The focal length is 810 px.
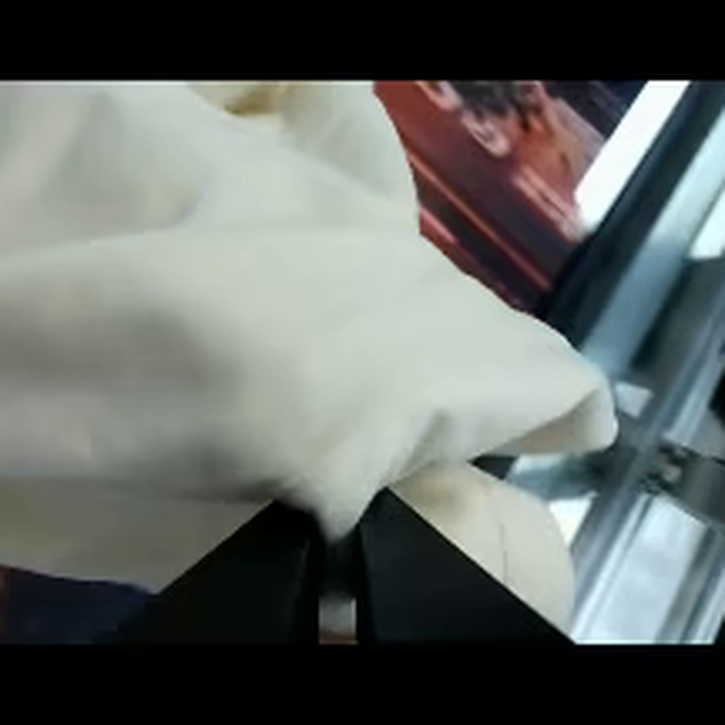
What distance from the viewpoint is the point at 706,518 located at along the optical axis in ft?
1.529

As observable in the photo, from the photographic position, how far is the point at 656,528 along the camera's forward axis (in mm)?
526

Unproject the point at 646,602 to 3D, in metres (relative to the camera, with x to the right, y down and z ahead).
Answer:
(0.186, 0.158, 0.534)

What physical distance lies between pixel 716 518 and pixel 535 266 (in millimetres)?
175

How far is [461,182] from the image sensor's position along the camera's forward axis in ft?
1.419

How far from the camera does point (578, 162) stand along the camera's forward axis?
1.609 ft

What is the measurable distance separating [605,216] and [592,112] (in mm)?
64

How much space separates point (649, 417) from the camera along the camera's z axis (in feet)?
1.788

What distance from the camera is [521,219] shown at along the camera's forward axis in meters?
0.463

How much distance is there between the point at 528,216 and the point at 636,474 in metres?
0.185

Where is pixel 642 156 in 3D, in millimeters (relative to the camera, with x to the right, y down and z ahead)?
(181, -134, 530)

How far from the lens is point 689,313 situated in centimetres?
56.9

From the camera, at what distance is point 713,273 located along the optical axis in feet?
1.934

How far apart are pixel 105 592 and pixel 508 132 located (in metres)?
0.317

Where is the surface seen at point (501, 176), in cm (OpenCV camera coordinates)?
(7.7, -10.3, 45.1)

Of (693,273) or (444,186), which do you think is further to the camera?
(693,273)

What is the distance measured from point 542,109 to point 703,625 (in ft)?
1.203

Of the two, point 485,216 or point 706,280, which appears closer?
point 485,216

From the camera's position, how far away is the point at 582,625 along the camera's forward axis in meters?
0.477

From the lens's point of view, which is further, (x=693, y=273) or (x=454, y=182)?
(x=693, y=273)

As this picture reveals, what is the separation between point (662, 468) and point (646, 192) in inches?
7.05
